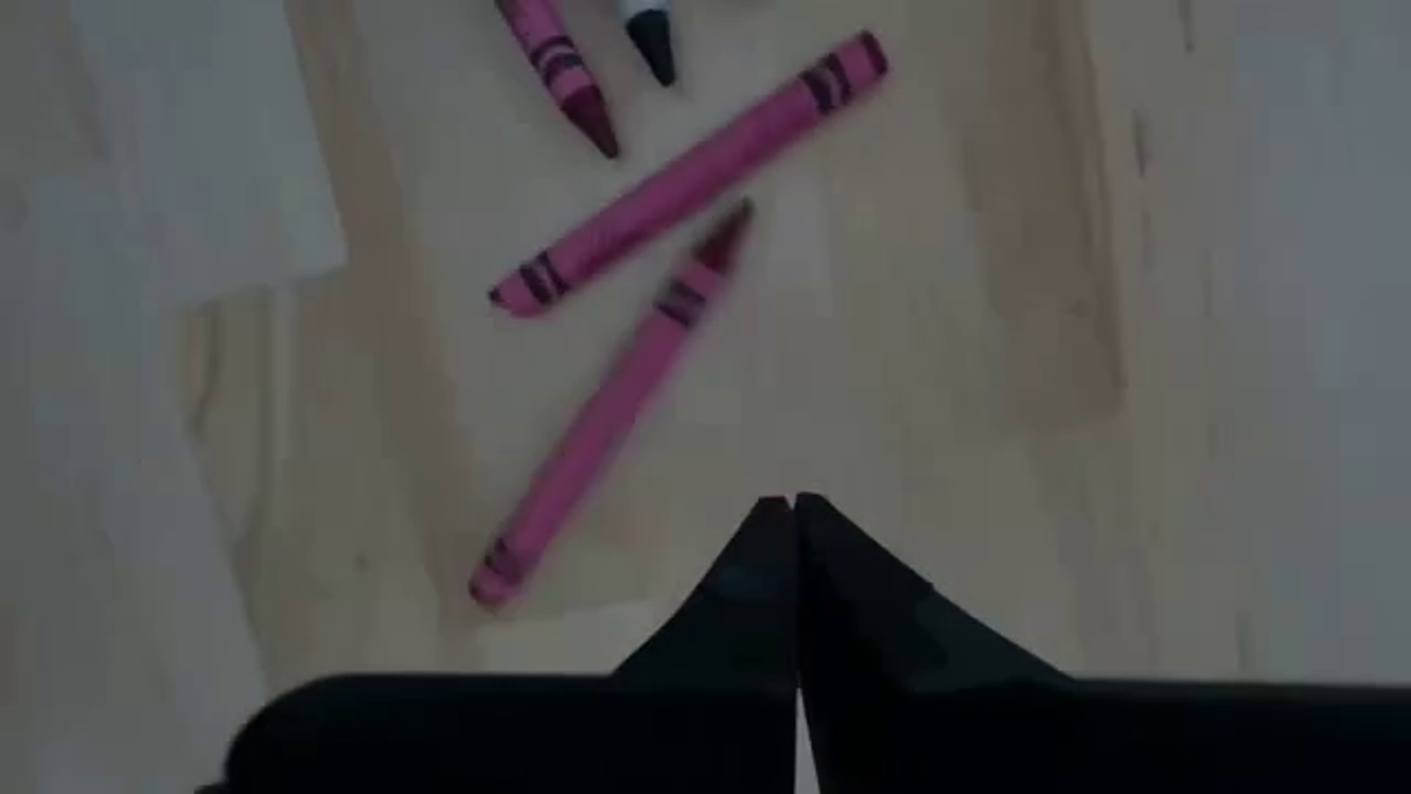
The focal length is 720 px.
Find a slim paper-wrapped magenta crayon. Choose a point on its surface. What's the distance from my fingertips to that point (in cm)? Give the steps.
Where the fingertips would meet: pixel (780, 523), depth ≈ 10.9 cm
Slim paper-wrapped magenta crayon: pixel (821, 91), depth ≈ 12.5 cm
Forward = object depth - fingertip depth = 12.5 - 10.9 = 1.6 cm
Right of the fingertips ≈ 0.9 cm
Down from the fingertips ≈ -7.2 cm
Total distance = √(forward² + right² + down²) = √(1.6² + 0.9² + (-7.2)²) = 7.4 cm
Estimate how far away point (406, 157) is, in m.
0.139
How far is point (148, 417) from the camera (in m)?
0.153
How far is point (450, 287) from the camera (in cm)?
14.1
